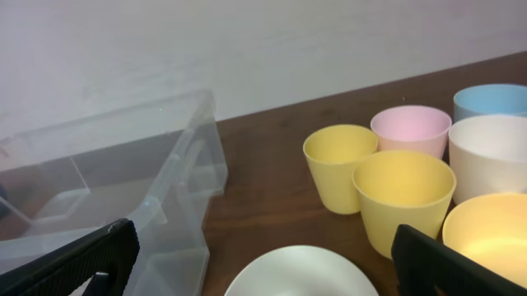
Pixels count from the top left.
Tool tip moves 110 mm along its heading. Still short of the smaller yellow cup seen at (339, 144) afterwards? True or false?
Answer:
true
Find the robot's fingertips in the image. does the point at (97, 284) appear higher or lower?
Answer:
lower
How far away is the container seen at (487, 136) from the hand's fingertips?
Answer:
~287 mm
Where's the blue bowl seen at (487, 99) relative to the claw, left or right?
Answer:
right
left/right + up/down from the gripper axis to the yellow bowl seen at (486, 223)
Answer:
right by 196 mm, down by 86 mm
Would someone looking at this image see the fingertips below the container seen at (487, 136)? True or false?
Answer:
true
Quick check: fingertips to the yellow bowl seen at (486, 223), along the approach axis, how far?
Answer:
~112 mm
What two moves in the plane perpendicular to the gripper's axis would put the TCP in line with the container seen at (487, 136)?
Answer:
right by 226 mm, down by 30 mm
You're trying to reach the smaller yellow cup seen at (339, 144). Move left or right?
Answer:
right
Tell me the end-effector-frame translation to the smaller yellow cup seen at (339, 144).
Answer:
right by 92 mm, down by 58 mm, forward by 220 mm
